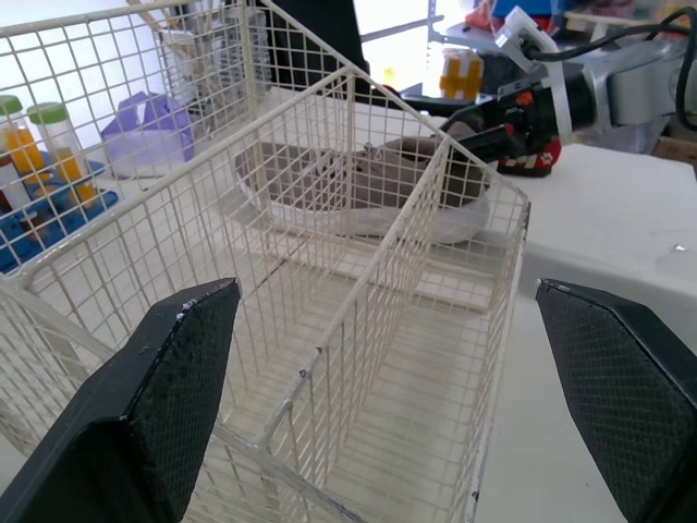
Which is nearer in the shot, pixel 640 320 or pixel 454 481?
pixel 640 320

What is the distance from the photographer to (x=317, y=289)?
0.380 meters

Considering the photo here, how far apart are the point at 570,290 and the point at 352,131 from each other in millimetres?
265

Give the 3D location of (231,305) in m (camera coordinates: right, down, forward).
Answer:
(-0.026, 0.011, 0.095)

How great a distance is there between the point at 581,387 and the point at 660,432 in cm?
2.2

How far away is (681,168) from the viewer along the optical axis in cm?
60.9

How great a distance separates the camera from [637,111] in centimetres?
32.5

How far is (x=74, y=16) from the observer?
0.207 m

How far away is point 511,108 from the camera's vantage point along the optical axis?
352 millimetres

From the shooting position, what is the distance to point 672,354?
2.47 inches

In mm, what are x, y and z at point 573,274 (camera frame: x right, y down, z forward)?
(215, 15, 410)

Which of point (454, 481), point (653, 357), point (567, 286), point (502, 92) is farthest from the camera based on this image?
point (502, 92)

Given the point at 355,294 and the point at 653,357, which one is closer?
the point at 653,357

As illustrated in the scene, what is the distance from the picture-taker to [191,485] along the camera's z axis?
71 mm

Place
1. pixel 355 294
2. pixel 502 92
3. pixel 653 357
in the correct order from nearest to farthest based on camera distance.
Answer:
pixel 653 357, pixel 355 294, pixel 502 92

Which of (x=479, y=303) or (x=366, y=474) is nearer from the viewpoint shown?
(x=366, y=474)

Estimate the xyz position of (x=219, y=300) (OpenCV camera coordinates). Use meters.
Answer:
(-0.027, 0.009, 0.087)

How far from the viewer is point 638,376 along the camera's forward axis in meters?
0.064

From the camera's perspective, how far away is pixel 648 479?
6.3cm

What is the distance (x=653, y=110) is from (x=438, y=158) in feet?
0.612

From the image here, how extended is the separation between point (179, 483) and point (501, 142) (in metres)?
0.352

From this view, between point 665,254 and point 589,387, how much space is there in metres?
0.461

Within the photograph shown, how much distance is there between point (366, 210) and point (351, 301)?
0.796ft
